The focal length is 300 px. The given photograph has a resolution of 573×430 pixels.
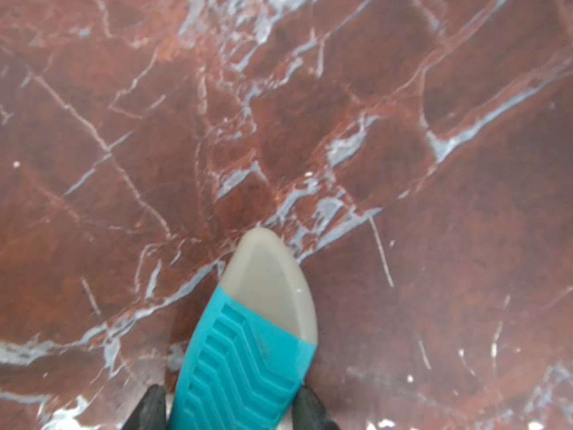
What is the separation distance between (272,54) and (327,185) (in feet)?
0.134

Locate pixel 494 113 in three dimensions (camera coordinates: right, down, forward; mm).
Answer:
(59, -28, 104)

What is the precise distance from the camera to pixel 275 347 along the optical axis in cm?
8.1

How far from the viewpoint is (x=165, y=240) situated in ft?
0.299

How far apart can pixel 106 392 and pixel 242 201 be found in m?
0.078

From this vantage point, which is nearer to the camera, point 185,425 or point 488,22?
point 185,425

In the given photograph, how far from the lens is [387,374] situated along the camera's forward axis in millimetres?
104

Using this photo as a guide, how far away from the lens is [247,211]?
94 mm

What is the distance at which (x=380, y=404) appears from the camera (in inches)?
4.11

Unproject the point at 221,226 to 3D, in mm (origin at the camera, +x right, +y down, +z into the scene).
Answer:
(-21, 4, 93)

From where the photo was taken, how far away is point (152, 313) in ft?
0.301

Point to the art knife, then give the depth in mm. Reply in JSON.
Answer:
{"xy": [239, 374], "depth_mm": 80}

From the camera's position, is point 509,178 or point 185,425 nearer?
point 185,425

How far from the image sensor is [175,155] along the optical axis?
9.0cm

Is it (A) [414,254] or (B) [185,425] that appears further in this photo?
(A) [414,254]

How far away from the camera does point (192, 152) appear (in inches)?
3.58

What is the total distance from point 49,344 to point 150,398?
0.045m

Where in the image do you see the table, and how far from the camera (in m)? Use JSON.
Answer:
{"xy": [455, 168], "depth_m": 0.103}
